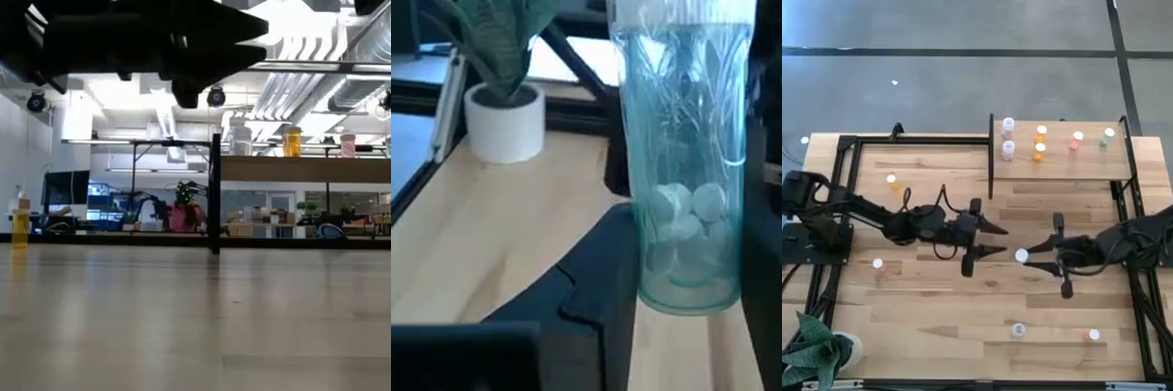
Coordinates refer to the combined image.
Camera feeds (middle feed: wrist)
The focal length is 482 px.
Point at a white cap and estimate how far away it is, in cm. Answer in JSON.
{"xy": [685, 6], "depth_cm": 8.6}
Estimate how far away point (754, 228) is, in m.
0.091
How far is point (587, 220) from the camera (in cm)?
51.3
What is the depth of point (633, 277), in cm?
8.8
